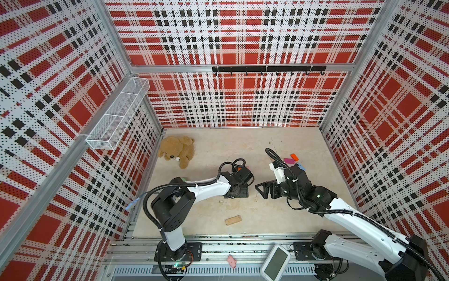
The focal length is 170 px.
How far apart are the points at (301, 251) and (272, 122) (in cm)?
82.3
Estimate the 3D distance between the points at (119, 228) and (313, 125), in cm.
132.8
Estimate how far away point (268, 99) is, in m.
1.104
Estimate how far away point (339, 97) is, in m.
1.033
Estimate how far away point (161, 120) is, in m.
1.214
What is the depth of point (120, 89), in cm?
81.4
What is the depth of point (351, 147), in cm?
97.7
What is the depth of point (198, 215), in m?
0.857
